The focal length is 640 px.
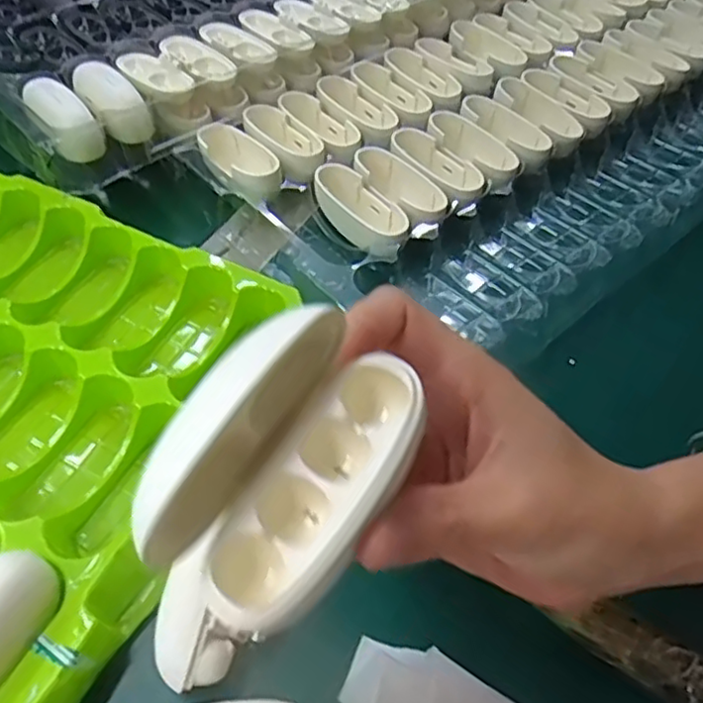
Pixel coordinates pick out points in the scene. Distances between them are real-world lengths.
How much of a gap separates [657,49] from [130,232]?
415 mm

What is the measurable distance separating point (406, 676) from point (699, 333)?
0.273 meters

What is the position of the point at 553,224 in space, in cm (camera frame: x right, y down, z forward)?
(12.4, -7.8, 39.4)

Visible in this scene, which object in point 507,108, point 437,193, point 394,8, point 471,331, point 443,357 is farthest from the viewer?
point 394,8

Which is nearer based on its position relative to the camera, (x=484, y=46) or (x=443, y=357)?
(x=443, y=357)

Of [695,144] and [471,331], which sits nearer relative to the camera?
[471,331]

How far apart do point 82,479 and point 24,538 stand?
0.138 feet

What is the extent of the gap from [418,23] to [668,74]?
0.613ft

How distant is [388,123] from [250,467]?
1.065 feet

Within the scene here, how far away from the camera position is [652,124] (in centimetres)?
45.3

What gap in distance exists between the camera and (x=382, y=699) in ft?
0.719

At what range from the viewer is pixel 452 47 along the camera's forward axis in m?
0.476

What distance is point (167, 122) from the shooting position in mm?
396

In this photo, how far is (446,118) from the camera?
41.9cm

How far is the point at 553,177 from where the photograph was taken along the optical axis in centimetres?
41.6

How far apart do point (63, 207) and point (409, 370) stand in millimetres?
271

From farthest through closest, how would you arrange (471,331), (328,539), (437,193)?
(437,193) → (471,331) → (328,539)

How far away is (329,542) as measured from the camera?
0.460 feet

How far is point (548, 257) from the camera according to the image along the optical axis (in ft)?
1.209

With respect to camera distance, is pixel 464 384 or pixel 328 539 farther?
pixel 464 384

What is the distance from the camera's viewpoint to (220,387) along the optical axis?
144 mm

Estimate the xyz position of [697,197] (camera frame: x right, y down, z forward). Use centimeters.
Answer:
(22.1, -9.8, 41.2)

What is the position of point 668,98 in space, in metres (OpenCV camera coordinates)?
(0.228, -0.182, 0.462)
